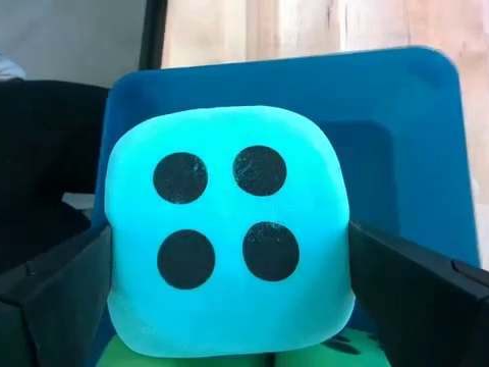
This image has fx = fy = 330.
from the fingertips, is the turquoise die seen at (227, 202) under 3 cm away Yes.
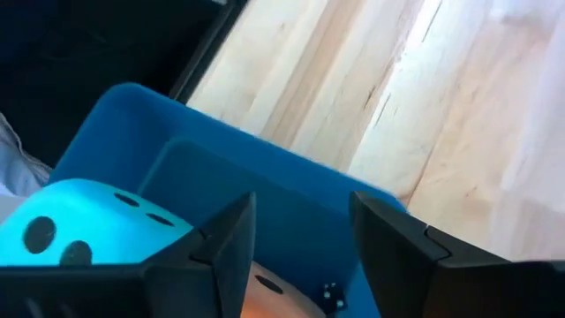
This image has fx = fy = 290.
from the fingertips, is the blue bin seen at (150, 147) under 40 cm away Yes.
